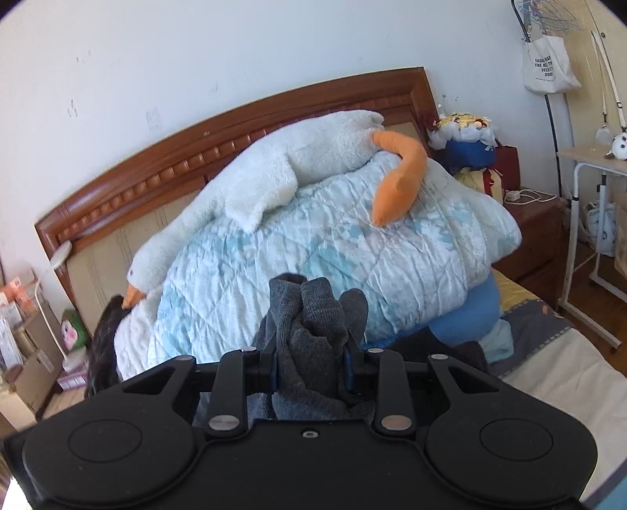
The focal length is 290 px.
range to point <69, 317>	81.7 centimetres
distance camera to point <310, 231>	47.2 centimetres
depth at point <344, 209>	49.0 centimetres
range to point <102, 243>	84.0 centimetres
